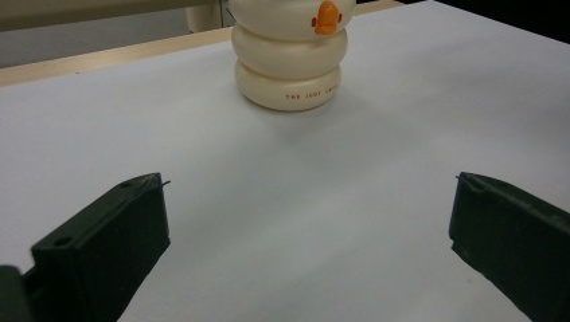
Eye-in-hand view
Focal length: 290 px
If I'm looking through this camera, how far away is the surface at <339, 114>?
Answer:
Approximately 28 cm.
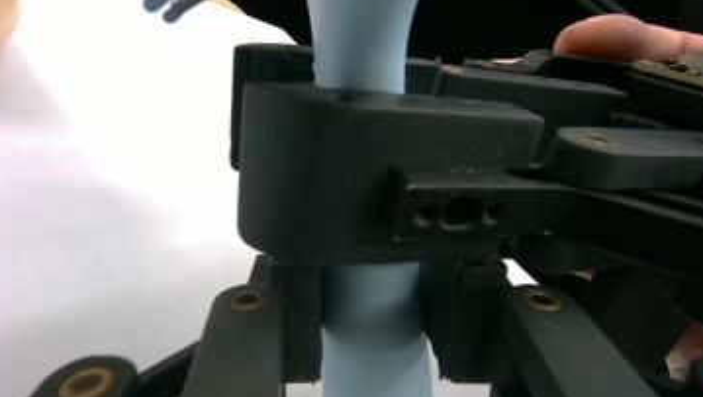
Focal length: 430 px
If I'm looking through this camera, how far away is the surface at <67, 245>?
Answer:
Approximately 14 cm.
